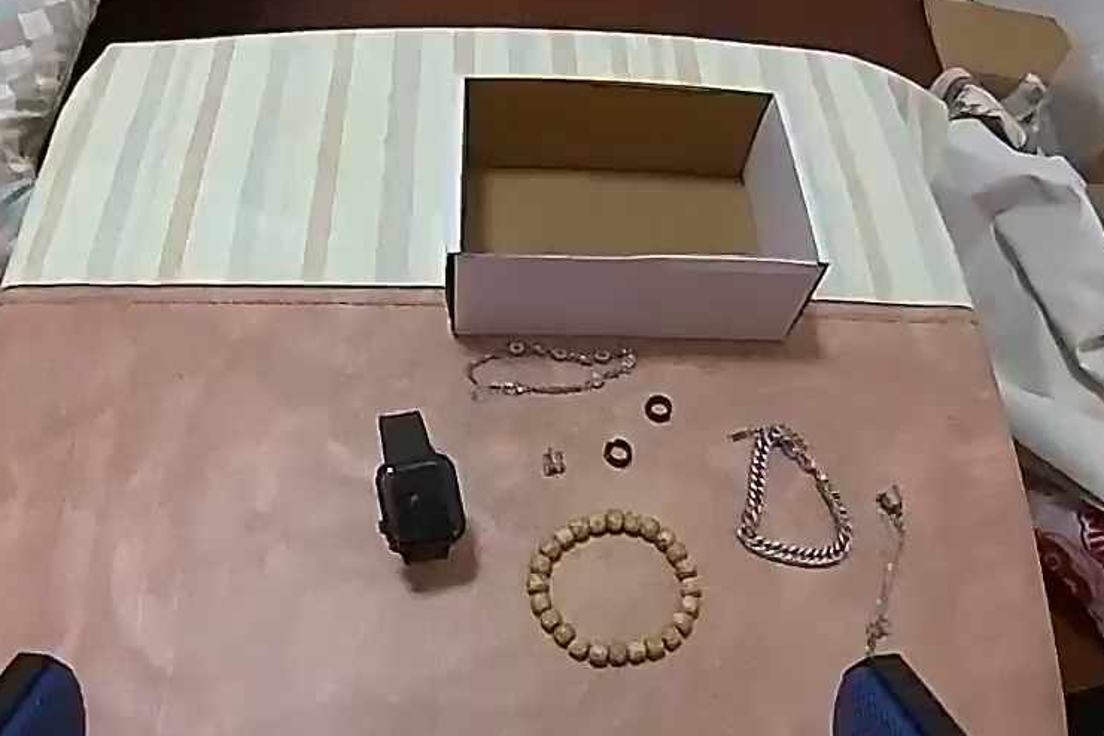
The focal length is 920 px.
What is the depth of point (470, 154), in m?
0.518
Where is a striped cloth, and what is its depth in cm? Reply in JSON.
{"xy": [268, 158], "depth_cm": 53.4}
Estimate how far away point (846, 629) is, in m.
0.397
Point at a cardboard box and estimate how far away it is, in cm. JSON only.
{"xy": [625, 212], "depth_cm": 51.1}
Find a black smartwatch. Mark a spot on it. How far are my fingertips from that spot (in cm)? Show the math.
Where the fingertips would meet: at (453, 629), depth: about 13.1 cm
Black smartwatch: at (417, 487), depth: about 38.3 cm
Ahead = object depth - fingertip depth = 38.3 - 13.1 = 25.2 cm
Right of the fingertips: about -1.5 cm
Down from the fingertips: about 0.6 cm
Straight-line distance = sqrt(ahead^2 + right^2 + down^2) = sqrt(25.2^2 + (-1.5)^2 + 0.6^2) = 25.3 cm
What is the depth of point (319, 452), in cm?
44.2
